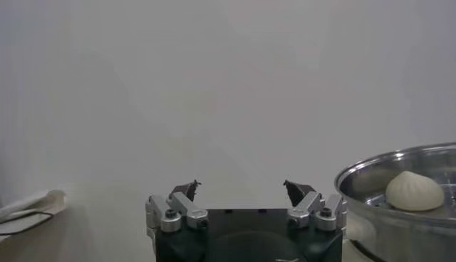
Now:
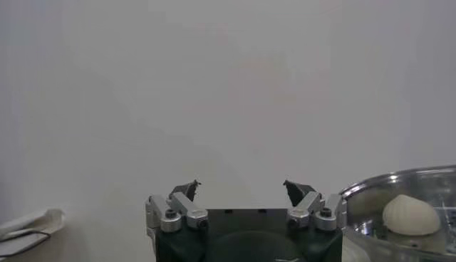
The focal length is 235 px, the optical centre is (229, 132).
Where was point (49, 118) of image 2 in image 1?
[48, 99]
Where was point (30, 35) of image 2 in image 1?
[24, 13]
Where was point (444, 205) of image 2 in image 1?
[449, 182]
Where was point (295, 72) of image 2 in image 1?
[298, 51]
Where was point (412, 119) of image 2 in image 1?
[417, 99]
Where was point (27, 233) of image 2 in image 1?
[30, 213]
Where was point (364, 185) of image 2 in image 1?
[369, 163]
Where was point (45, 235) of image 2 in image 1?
[49, 215]
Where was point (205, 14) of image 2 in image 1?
out of view
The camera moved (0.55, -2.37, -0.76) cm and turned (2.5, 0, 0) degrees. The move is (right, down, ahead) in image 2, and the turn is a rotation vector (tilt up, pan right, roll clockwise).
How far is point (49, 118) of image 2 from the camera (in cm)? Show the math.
In image 1: (48, 99)
Lens distortion: small
With the camera's turn undone = (48, 99) rotated by (-2.5, 0, 0) degrees = (49, 109)
Disparity in y = 109 - 118 = -9 px, too small to triangulate
Depth ~ 63.1 cm
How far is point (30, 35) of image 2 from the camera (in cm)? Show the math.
In image 1: (24, 13)
Lens distortion: small
With the camera's turn undone = (24, 13) rotated by (-2.5, 0, 0) degrees = (28, 26)
Disparity in y = 26 - 35 = -9 px, too small to triangulate
Depth ~ 61.7 cm
